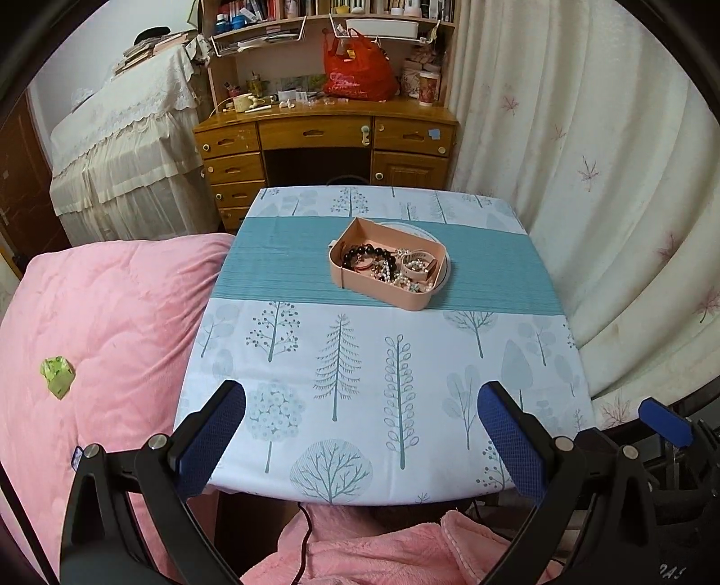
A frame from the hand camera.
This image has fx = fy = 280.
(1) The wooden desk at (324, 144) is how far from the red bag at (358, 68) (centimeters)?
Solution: 39.0 cm
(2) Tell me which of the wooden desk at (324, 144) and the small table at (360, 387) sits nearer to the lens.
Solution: The small table
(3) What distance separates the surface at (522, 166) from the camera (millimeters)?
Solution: 593 mm
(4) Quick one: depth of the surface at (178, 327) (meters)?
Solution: 0.569 m
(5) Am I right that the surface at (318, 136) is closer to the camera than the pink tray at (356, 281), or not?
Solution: No
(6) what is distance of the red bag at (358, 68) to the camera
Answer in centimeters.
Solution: 84.5 cm
